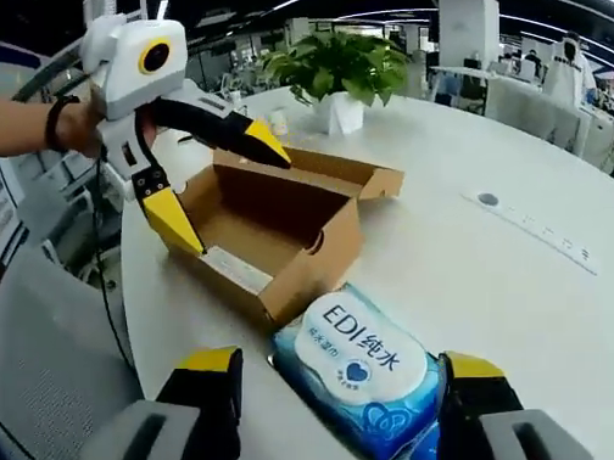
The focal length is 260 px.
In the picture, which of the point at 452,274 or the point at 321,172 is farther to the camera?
the point at 321,172

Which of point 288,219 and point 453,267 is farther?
point 288,219

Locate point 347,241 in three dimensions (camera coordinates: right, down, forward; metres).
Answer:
(0.047, 0.013, 0.292)

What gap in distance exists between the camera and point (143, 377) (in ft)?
0.76

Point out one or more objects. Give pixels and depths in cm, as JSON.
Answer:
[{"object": "pack", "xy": [363, 385], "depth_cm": 14.7}, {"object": "box", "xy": [278, 225], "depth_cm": 40.4}, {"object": "small round grommet", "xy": [489, 200], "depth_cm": 37.1}, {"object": "potted plant", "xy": [339, 72], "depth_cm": 54.4}]

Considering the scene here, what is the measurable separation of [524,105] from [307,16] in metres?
5.67

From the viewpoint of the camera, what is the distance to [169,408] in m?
0.06

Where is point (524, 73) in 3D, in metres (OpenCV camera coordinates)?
(3.871, -2.999, 2.778)

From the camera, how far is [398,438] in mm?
123

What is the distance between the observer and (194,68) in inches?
195.17

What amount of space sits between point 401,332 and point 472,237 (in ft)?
0.74

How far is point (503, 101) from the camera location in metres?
1.89

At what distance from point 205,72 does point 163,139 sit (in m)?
5.52

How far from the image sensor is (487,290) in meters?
0.25

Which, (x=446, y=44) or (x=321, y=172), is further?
(x=446, y=44)

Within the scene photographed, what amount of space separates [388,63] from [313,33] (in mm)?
198

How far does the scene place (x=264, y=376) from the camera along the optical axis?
226 millimetres

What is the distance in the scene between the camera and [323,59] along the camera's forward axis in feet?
1.73
